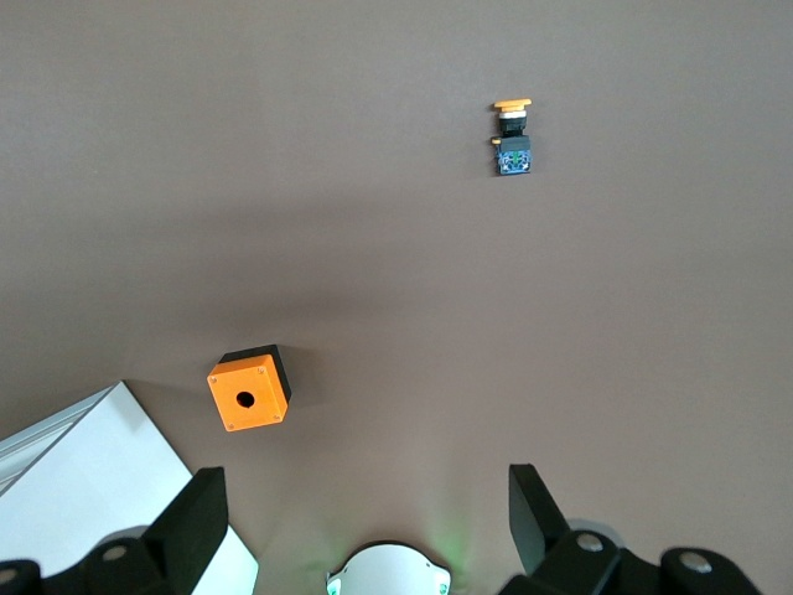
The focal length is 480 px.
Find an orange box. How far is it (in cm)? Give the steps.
Position in the image: (249, 384)
Endpoints: (238, 351), (260, 425)
Apparent span = sqrt((260 - 238)**2 + (425 - 351)**2) = 77 px
Physical span ~ 9.7 cm
Distance = focal length * physical span / apparent span = 480 * 9.7 / 77 = 60.5 cm
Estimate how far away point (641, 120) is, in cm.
52.8
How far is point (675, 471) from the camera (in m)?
0.683
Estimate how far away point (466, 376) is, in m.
0.630
